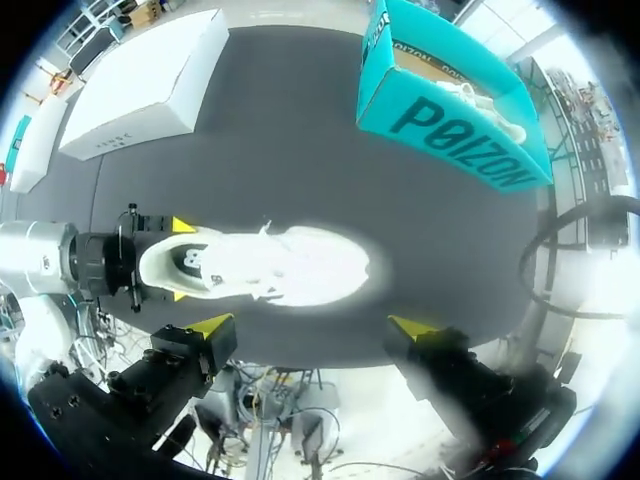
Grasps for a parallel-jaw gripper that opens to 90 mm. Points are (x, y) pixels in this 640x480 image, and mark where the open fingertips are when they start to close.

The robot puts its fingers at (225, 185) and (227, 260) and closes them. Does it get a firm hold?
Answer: No

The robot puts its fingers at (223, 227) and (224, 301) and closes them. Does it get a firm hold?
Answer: Yes

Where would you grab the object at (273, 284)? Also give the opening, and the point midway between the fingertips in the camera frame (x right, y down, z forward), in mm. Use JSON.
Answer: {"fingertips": [[258, 226], [260, 302]], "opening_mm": 90, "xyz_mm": [-64, 29, 240]}

